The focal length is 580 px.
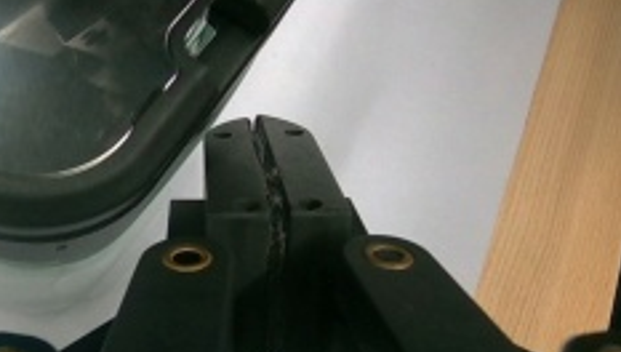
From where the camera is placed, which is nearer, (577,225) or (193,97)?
(193,97)

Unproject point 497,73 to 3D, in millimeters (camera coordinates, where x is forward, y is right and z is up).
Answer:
(232, 68, 39)

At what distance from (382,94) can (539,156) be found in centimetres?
7.5

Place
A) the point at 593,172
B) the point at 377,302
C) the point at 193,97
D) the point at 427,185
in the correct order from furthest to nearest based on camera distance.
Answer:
the point at 593,172, the point at 427,185, the point at 193,97, the point at 377,302

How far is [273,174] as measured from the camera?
0.077m

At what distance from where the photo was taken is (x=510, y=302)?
0.210m

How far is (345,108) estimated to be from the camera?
0.196m

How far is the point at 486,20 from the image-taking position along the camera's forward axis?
0.242m

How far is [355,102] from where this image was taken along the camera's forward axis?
0.652 ft

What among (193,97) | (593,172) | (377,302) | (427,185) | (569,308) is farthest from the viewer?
(593,172)

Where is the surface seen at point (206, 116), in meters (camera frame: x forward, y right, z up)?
(0.076, -0.014, 0.008)

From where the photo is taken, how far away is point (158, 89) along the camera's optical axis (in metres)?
0.073

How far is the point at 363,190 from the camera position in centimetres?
18.7

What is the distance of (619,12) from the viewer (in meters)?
0.296

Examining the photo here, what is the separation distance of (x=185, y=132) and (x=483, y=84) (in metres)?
0.175

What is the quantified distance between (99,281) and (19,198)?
0.088 m

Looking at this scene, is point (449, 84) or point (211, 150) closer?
point (211, 150)

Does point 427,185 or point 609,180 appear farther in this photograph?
point 609,180

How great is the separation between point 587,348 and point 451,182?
154 mm

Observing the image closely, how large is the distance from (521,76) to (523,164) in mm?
34

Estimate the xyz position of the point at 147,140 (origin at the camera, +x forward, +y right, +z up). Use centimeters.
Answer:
(7.0, -2.0, 0.4)

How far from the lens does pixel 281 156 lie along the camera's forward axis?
0.080m
